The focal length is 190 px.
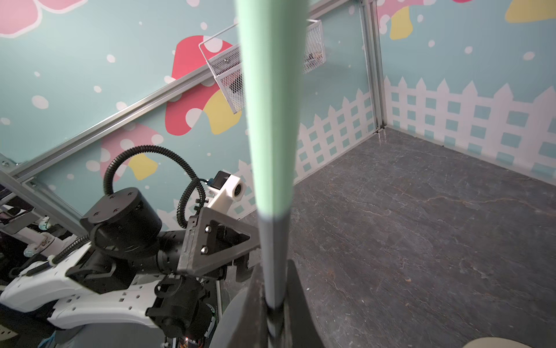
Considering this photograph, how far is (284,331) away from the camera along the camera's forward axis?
65mm

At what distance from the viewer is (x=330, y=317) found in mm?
365

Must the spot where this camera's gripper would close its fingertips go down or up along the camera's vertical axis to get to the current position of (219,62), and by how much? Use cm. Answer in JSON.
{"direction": "up", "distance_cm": 30.3}

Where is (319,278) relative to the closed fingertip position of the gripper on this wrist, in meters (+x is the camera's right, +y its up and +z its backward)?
(0.099, -0.173, -0.329)

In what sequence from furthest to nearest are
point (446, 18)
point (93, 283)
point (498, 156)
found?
point (498, 156)
point (446, 18)
point (93, 283)

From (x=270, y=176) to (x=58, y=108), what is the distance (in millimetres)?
666

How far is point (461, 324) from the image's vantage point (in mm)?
293

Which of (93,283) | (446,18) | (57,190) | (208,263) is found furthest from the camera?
(57,190)

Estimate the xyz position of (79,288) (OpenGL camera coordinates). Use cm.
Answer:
(-28.9, -16.6, -28.8)

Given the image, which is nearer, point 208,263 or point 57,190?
point 208,263

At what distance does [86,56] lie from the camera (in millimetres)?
437

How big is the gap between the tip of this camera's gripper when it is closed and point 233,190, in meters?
0.214

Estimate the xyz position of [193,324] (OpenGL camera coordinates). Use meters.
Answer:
(-0.154, -0.278, -0.371)

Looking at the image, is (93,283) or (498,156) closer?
(93,283)

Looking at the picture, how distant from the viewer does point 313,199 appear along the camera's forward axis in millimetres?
600

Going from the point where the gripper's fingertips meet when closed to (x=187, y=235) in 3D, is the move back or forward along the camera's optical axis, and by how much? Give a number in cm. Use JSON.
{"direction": "forward", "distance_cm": 13.7}

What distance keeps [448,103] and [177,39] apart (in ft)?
2.354

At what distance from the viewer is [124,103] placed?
1.615ft

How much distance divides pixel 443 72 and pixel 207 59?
1.963 feet

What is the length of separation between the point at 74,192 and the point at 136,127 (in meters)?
0.246

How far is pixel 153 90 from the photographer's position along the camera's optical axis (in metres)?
0.501

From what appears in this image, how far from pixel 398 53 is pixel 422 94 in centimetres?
13.2

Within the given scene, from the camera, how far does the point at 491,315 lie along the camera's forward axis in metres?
0.288

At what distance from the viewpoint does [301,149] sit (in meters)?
0.718

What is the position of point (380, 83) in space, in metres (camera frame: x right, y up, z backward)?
(0.374, 0.276, -0.681)

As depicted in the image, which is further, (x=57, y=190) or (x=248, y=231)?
(x=57, y=190)

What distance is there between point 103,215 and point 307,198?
0.495 metres
